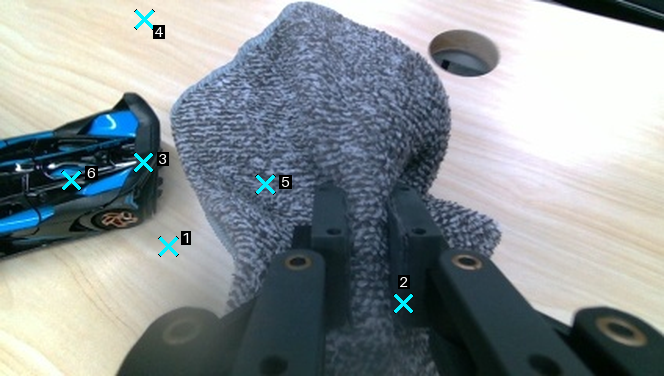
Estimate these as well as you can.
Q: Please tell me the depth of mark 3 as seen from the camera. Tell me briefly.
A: Around 6.8 inches.
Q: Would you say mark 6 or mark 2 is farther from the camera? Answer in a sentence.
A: Mark 6 is farther.
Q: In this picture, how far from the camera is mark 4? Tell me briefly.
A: 11.0 inches.
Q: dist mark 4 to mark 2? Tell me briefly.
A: Straight line: 12.3 inches.
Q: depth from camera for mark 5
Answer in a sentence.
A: It's about 4.0 inches away.
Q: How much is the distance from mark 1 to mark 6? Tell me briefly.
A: approx 2.3 inches
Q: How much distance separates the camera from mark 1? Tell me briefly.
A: 7.2 inches from the camera.
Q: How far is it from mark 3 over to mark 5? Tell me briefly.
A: About 4.1 inches, straight-line.
